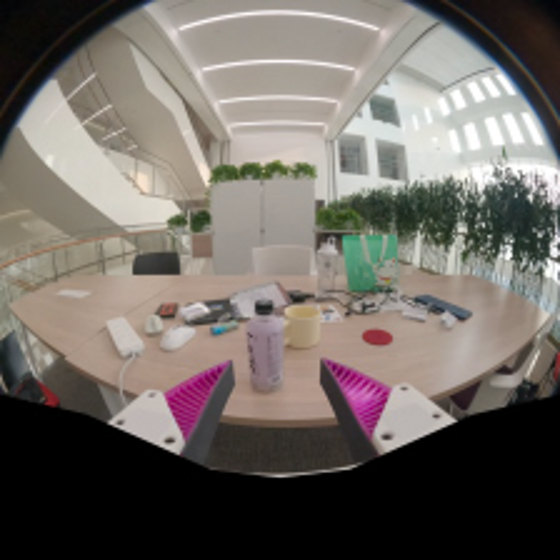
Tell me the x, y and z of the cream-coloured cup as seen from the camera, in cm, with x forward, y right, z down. (51.3, 5.3, 10.7)
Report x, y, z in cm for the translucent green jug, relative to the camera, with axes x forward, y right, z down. (91.9, 38.9, -7.8)
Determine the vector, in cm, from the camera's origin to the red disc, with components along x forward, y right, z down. (57.0, 28.0, 15.8)
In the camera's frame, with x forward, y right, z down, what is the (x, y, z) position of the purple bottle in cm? (33.9, -2.4, 10.8)
